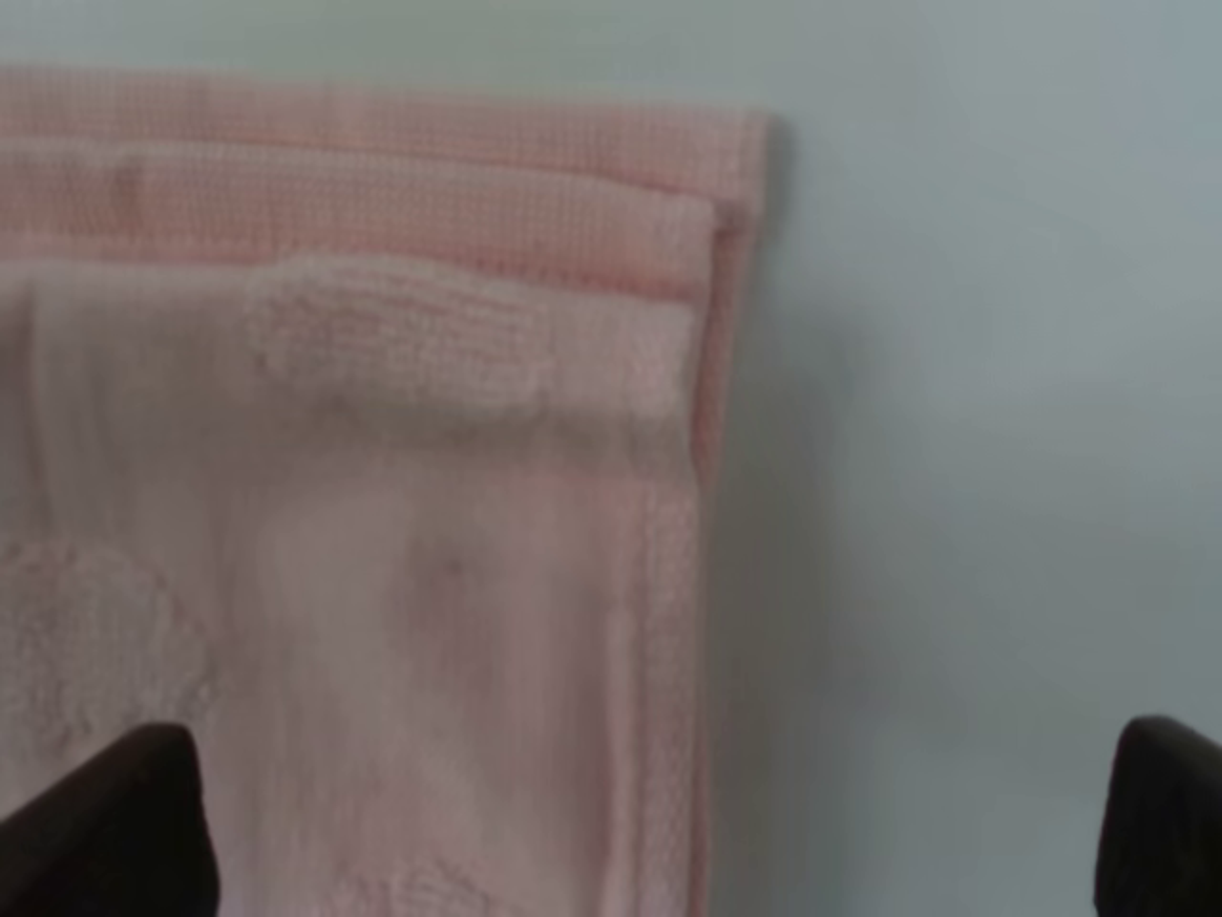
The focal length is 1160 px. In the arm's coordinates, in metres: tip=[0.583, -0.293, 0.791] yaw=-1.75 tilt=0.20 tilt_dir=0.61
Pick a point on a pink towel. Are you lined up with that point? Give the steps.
Pink towel: pixel (354, 505)
Spot straight below the gripper: (674, 576)
Error right in the picture ≈ -0.051 m
Error up in the picture ≈ 0.006 m
Picture right, in the arm's axes = (cos(yaw), sin(yaw)) = (cos(-1.75), sin(-1.75)) = (-0.178, -0.984)
Picture up, in the arm's axes = (-sin(yaw), cos(yaw)) = (0.984, -0.178)
Move = error right × picture right + error up × picture up = -0.051 × (-0.178, -0.984) + 0.006 × (0.984, -0.178) = (0.015, 0.049) m
New position = tip + move = (0.583, -0.293) + (0.015, 0.049) = (0.598, -0.244) m
Length of the move = √(0.015² + 0.049²) = 0.051 m
Lined up (within 0.02 m)? 0.051 ≥ 0.02, so no
